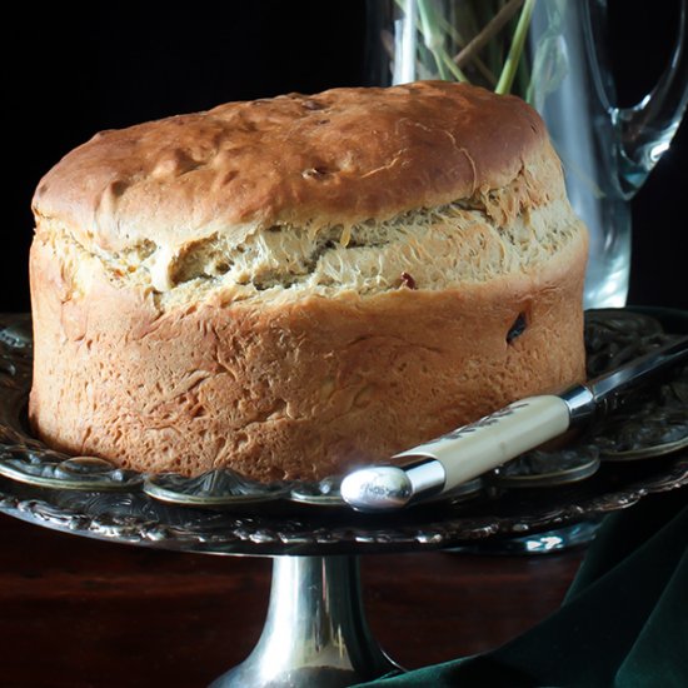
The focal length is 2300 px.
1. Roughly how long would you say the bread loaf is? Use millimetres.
around 200 mm
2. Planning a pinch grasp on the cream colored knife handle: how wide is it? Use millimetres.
around 16 mm
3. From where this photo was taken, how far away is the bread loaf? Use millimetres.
around 817 mm
